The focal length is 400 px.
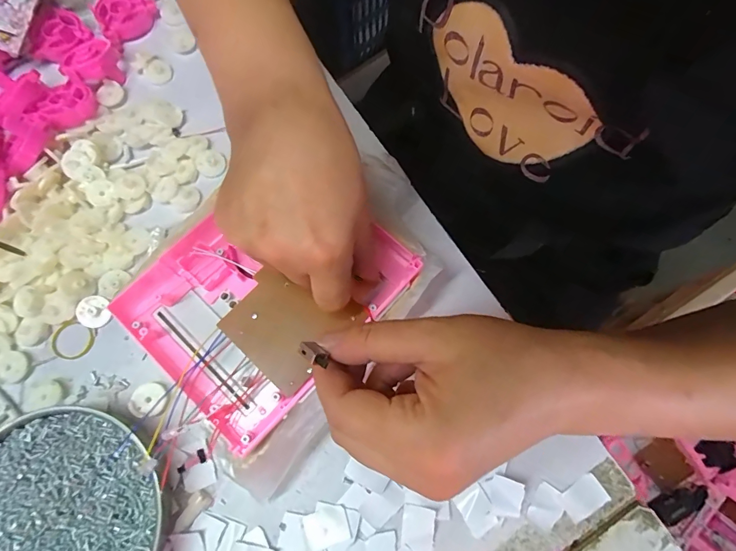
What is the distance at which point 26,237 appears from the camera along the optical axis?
0.306 metres

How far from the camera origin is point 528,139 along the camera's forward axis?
22.6 centimetres

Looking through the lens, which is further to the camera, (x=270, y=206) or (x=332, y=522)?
(x=332, y=522)

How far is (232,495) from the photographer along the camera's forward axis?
265mm

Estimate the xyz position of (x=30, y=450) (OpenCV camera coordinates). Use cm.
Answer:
(-21.6, 11.2, 25.5)

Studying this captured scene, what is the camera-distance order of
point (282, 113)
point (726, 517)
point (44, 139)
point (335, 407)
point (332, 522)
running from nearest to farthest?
point (335, 407) → point (282, 113) → point (332, 522) → point (44, 139) → point (726, 517)

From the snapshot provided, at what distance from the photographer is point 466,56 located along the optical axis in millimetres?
214

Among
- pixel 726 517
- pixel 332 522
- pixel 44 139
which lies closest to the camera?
pixel 332 522

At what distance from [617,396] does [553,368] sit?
1.31 inches

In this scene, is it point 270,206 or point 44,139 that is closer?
point 270,206

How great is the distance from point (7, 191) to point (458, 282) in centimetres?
35.6

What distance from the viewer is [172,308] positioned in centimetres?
26.8

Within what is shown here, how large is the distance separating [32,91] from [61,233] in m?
0.135

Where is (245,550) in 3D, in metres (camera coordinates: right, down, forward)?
(-0.078, 0.174, 0.252)

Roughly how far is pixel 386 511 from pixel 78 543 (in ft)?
0.637

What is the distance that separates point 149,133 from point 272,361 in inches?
9.25

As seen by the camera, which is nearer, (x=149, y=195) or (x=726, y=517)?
(x=149, y=195)

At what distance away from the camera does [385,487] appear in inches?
10.15

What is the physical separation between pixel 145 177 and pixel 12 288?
125 millimetres

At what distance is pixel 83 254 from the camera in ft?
0.996

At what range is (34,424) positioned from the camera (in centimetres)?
25.7

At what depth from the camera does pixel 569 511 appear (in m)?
0.258

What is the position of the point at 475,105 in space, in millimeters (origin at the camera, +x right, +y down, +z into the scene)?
(65, -103, 241)
